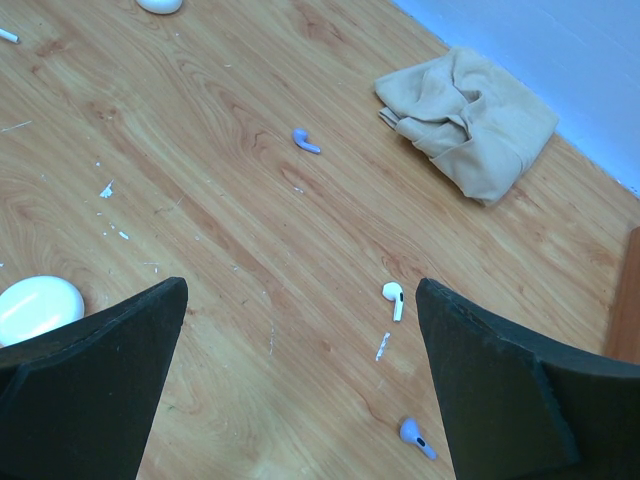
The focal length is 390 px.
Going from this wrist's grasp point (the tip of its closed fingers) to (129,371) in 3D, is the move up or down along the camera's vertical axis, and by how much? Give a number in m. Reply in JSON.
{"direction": "down", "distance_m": 0.017}

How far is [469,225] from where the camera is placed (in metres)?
0.40

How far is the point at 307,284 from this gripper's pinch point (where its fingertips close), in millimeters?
172

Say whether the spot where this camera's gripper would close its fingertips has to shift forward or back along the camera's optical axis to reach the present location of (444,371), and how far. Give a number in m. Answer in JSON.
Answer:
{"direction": "back", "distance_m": 0.028}

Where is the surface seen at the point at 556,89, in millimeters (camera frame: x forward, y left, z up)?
(520, -324, 200)

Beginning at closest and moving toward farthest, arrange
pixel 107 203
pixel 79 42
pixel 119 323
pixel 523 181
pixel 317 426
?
1. pixel 119 323
2. pixel 317 426
3. pixel 107 203
4. pixel 79 42
5. pixel 523 181

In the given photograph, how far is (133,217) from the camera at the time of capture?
0.31m

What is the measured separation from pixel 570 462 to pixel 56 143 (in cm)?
37.7

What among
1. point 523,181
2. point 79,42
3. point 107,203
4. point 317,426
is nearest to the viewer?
point 317,426

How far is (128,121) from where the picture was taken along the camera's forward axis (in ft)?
1.13

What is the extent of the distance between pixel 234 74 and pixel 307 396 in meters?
0.32

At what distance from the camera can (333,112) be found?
1.383ft

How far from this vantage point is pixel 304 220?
348 mm

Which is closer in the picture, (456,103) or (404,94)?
(456,103)

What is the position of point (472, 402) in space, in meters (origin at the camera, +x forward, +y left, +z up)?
(0.099, -0.040, -0.043)

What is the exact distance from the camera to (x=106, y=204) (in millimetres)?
304

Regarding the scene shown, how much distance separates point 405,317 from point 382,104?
0.826 feet

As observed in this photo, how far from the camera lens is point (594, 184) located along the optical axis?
0.49 metres

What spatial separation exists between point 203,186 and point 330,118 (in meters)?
0.16

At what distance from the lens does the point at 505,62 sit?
54.0 cm

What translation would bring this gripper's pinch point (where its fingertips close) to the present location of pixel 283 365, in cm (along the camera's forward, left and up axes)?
(13.6, 1.8, -7.4)

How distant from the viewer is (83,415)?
85 millimetres

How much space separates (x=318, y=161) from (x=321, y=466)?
0.855 feet

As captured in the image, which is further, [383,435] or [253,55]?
[253,55]

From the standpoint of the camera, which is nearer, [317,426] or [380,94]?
[317,426]

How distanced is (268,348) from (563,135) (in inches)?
19.72

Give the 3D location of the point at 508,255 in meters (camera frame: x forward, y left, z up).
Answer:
(0.397, -0.196, -0.018)
